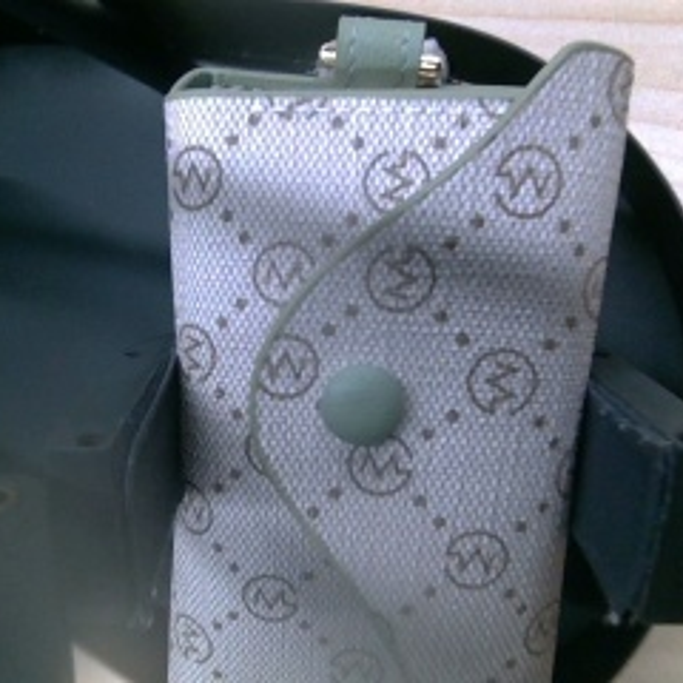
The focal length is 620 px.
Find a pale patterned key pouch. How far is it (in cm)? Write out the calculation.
Location: (394, 206)
Opposite edges: (177, 351), (590, 351)
Size in pixels = 590 − 177 = 413 px
Actual size ≈ 5.1 cm
Depth = focal length × actual size / size in pixels = 620 × 5.1 / 413 = 7.7 cm
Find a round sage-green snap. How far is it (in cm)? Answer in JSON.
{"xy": [359, 405], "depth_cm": 7.4}
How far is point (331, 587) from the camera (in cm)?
8.1
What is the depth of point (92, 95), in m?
0.184
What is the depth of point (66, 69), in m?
0.189
